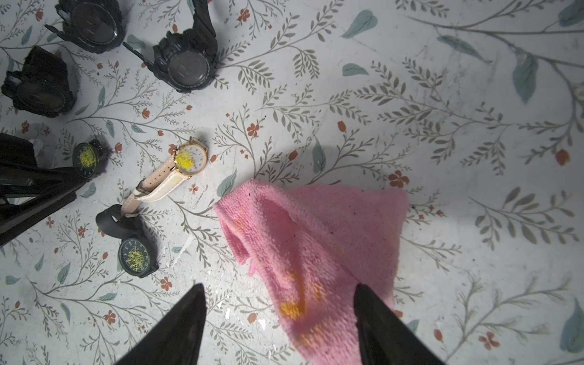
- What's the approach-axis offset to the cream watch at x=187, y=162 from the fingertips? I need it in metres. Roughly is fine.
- Estimated 0.12 m.
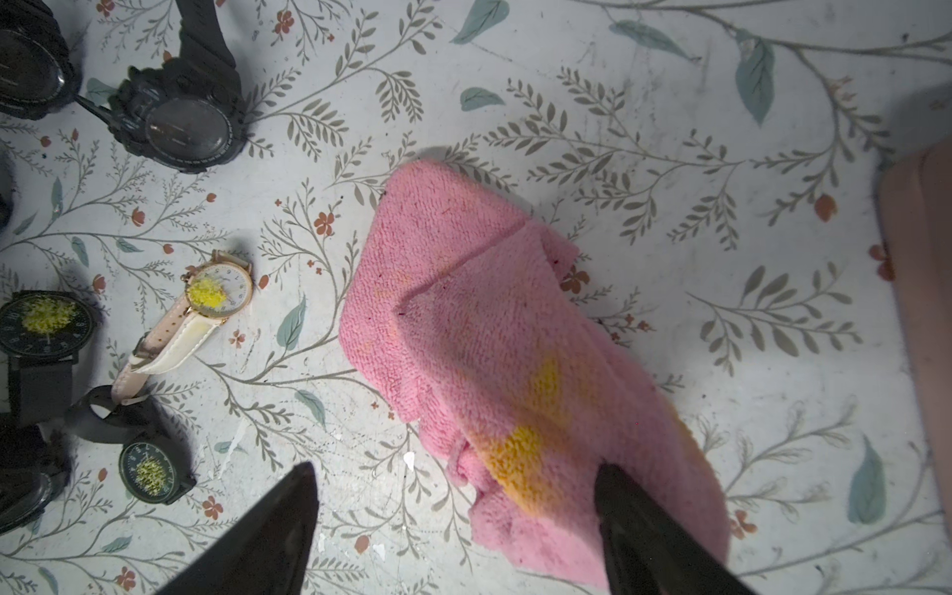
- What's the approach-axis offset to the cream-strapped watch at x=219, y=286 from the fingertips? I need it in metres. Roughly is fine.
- Estimated 0.11 m.
